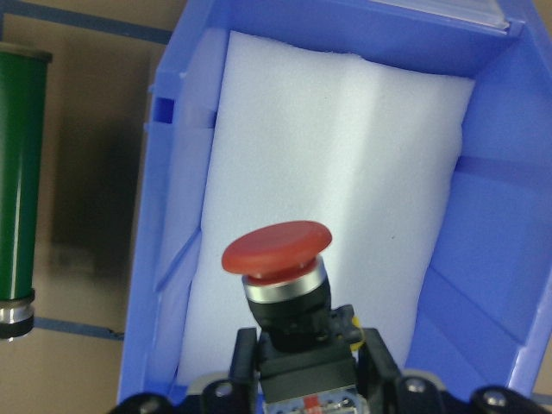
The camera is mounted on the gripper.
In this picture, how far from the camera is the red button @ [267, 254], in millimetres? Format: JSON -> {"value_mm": 133}
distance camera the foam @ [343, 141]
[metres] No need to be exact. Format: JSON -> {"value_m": 0.29}
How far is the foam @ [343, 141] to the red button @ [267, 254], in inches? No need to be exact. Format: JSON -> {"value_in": 7}
